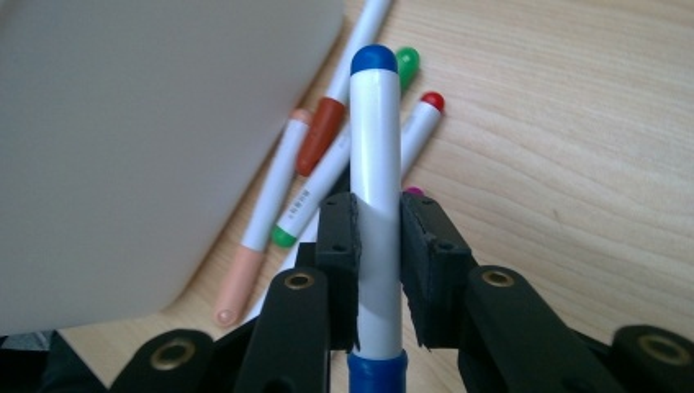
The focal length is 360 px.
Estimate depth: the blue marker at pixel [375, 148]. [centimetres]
9.7 centimetres
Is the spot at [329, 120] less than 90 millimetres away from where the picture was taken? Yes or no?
No
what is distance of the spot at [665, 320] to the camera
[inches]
5.9 inches
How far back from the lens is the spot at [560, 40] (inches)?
7.5 inches
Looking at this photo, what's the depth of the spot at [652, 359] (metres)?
0.052 metres
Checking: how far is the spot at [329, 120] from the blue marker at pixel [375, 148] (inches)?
4.5 inches
